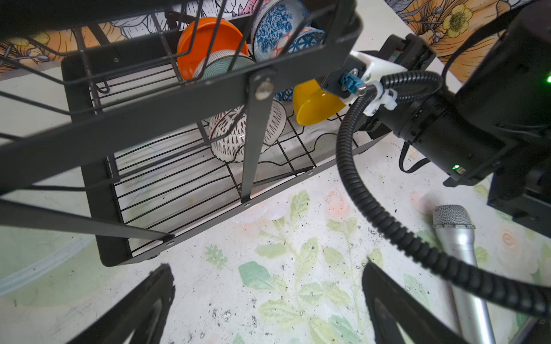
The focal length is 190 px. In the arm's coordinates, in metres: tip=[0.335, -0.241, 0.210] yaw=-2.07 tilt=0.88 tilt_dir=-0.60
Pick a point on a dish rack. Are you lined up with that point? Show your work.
Dish rack: at (159, 189)
Spot straight below the gripper: (250, 262)
Offset right in the image ≈ -0.138 m
Offset up in the image ≈ 0.094 m
Image right, in the arm's axes = (cos(yaw), sin(yaw)) = (cos(-2.07), sin(-2.07)) = (-0.479, -0.878)
Image up, in the arm's axes = (-sin(yaw), cos(yaw)) = (0.878, -0.479)
Move = offset right · image right + offset up · image up = -0.138 · (-0.479, -0.878) + 0.094 · (0.878, -0.479) = (0.149, 0.076) m
Goal = tip + move = (0.335, -0.241) + (0.149, 0.076) = (0.484, -0.165) m
Length of the move = √(0.149² + 0.076²) = 0.167 m
Lined up (within 0.02 m)? 0.167 ≥ 0.02, so no
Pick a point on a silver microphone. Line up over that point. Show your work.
Silver microphone: at (454, 228)
Spot straight below the gripper: (250, 262)
Offset right in the image ≈ 0.304 m
Offset up in the image ≈ 0.042 m
Image right, in the arm's axes = (cos(yaw), sin(yaw)) = (cos(-2.07), sin(-2.07)) = (-0.479, -0.878)
Image up, in the arm's axes = (-sin(yaw), cos(yaw)) = (0.878, -0.479)
Move = offset right · image right + offset up · image up = 0.304 · (-0.479, -0.878) + 0.042 · (0.878, -0.479) = (-0.109, -0.287) m
Goal = tip + move = (0.335, -0.241) + (-0.109, -0.287) = (0.226, -0.528) m
Length of the move = √((-0.109)² + (-0.287)²) = 0.307 m
Lined up to begin with (within 0.02 m)? 0.307 ≥ 0.02, so no
